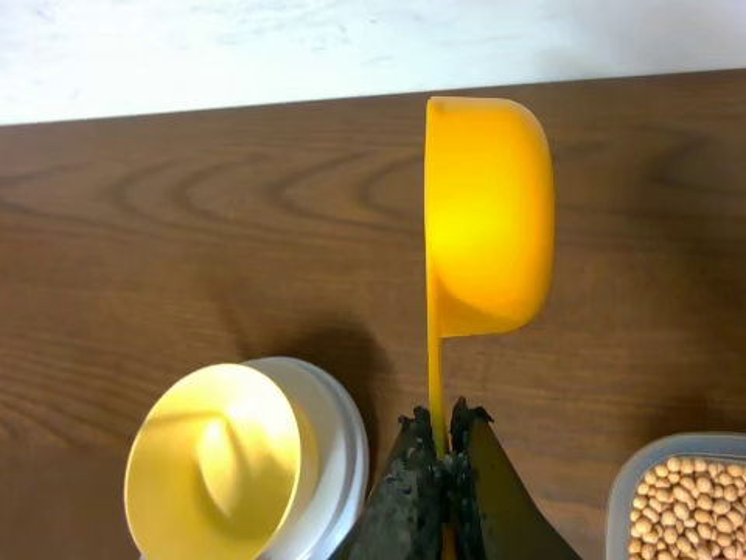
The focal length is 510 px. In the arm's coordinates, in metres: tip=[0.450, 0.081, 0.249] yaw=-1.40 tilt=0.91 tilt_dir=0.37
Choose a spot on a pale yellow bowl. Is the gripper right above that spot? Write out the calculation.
Pale yellow bowl: at (212, 475)
Where the gripper would land: (529, 506)
Error right in the image ≈ -0.204 m
Error up in the image ≈ 0.017 m
Image right, in the arm's axes = (cos(yaw), sin(yaw)) = (cos(-1.40), sin(-1.40)) = (0.170, -0.985)
Image up, in the arm's axes = (-sin(yaw), cos(yaw)) = (0.985, 0.170)
Move = error right × image right + error up × image up = -0.204 × (0.170, -0.985) + 0.017 × (0.985, 0.170) = (-0.018, 0.204) m
Target = tip + move = (0.450, 0.081) + (-0.018, 0.204) = (0.432, 0.285) m
Distance to move = √((-0.018)² + 0.204²) = 0.205 m
Lined up (within 0.02 m)? 0.205 ≥ 0.02, so no
